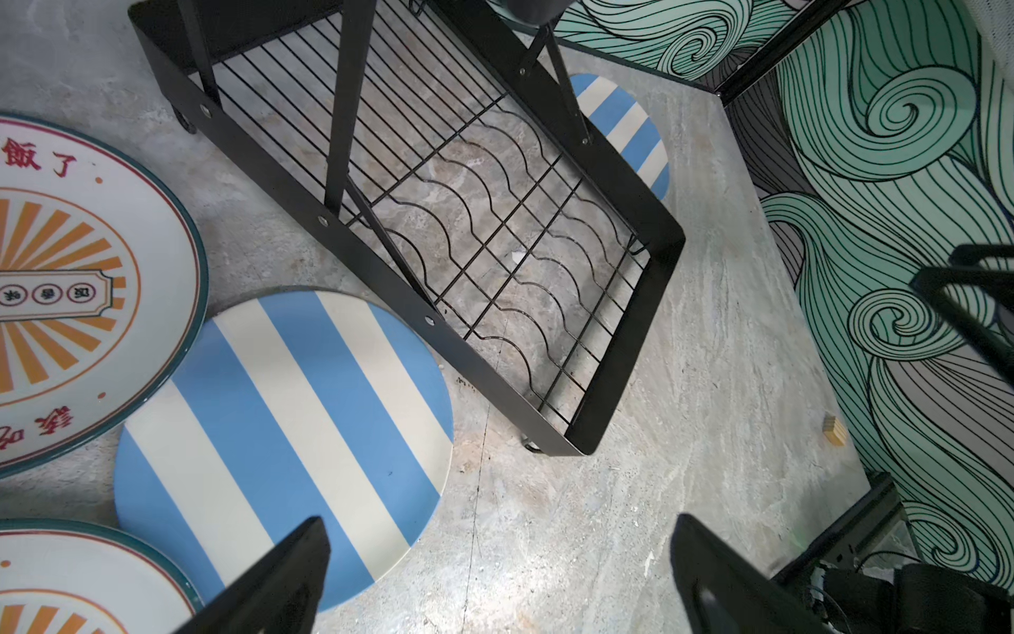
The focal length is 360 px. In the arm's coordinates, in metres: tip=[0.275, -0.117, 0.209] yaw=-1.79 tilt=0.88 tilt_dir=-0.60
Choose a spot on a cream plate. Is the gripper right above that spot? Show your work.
Cream plate: at (103, 267)
Spot straight below the gripper: (386, 484)
Error right in the image ≈ -0.185 m
Error up in the image ≈ 0.125 m
Image right, in the arm's axes = (cos(yaw), sin(yaw)) = (cos(-1.79), sin(-1.79)) = (-0.217, -0.976)
Image up, in the arm's axes = (-sin(yaw), cos(yaw)) = (0.976, -0.217)
Move = error right × image right + error up × image up = -0.185 × (-0.217, -0.976) + 0.125 × (0.976, -0.217) = (0.162, 0.153) m
Goal = tip + move = (0.275, -0.117) + (0.162, 0.153) = (0.437, 0.036) m
Distance to move = √(0.162² + 0.153²) = 0.223 m
Lined up (within 0.02 m)? 0.223 ≥ 0.02, so no
